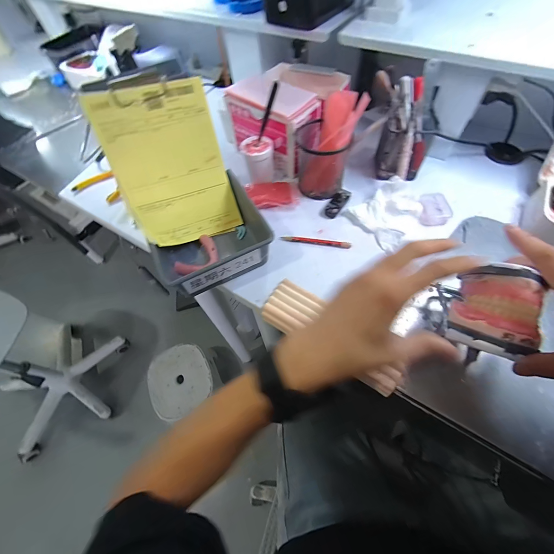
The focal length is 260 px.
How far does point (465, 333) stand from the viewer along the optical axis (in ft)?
0.847

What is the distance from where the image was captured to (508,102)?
477 mm

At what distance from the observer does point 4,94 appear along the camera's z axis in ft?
2.558

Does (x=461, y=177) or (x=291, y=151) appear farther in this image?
(x=461, y=177)

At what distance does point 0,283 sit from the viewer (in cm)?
152.5

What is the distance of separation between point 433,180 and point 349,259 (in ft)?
1.010

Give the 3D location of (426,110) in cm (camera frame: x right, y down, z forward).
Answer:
(24.6, -27.5, 43.5)

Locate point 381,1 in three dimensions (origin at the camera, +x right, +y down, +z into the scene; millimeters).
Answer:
(177, -469, 447)

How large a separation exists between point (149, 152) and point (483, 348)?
46.2 cm

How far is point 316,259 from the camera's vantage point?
41.5 centimetres

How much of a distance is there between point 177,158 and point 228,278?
0.194 m

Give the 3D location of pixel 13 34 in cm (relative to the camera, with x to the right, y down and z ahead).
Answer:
(-102.3, -94.4, 103.3)

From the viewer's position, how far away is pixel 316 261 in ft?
1.361

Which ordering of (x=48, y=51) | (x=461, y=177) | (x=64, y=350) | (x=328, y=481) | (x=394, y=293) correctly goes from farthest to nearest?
(x=64, y=350) → (x=48, y=51) → (x=461, y=177) → (x=328, y=481) → (x=394, y=293)

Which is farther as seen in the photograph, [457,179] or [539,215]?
[457,179]

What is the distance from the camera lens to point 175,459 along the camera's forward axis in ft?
0.759

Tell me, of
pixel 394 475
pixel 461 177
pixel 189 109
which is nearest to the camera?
pixel 189 109

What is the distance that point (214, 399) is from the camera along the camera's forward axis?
0.267 m

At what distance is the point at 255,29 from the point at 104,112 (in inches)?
14.66

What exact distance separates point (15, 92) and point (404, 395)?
125.7cm

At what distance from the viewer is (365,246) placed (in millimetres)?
417

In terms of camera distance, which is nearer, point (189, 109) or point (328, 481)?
point (189, 109)

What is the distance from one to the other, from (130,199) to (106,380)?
1103 millimetres
